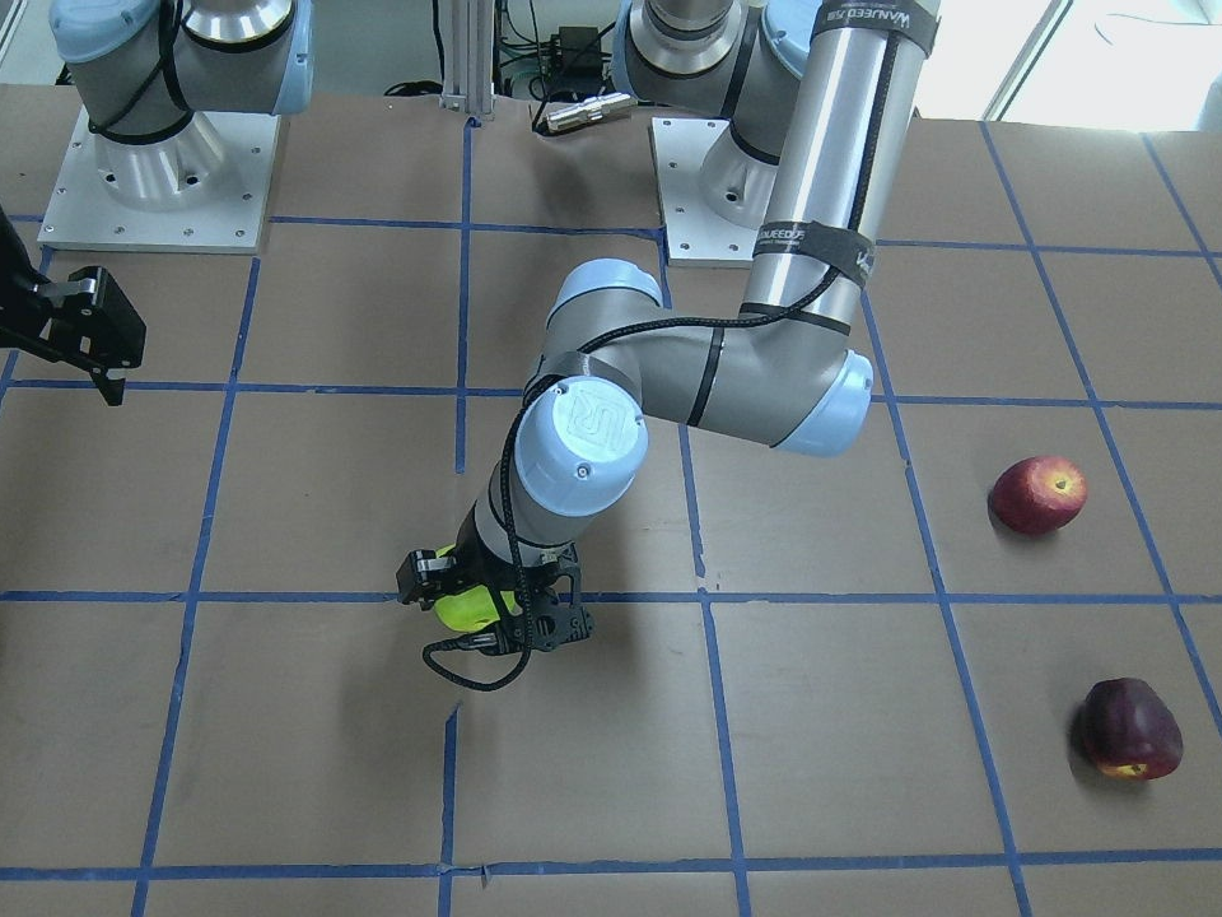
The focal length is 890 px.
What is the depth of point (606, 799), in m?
0.768
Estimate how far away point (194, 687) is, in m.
0.799
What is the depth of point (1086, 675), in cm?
84.0
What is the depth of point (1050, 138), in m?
1.222
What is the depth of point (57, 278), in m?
1.032
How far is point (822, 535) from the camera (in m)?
0.904
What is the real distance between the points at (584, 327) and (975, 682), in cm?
54.2
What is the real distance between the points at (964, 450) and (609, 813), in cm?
55.0
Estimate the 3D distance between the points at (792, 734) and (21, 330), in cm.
68.2
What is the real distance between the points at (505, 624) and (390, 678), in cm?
22.3
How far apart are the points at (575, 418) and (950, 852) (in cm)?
54.3
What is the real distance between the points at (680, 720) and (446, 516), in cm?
30.0
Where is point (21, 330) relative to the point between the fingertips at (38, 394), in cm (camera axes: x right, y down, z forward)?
3.3, -2.7, -7.6
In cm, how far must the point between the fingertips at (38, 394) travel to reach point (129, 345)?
9.5
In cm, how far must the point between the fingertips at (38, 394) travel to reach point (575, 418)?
33.0
